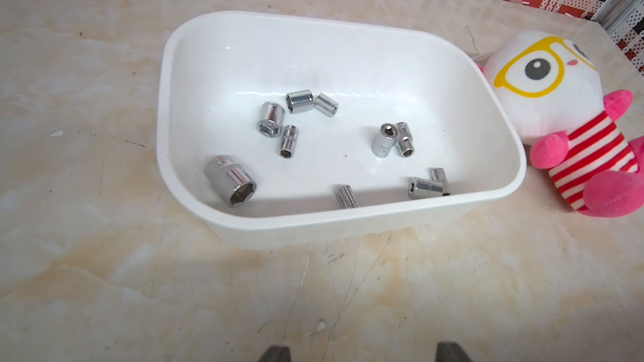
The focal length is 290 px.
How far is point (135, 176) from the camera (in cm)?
20.5
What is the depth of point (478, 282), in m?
0.238
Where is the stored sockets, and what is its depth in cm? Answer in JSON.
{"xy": [230, 180], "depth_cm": 19.7}
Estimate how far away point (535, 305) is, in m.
0.243
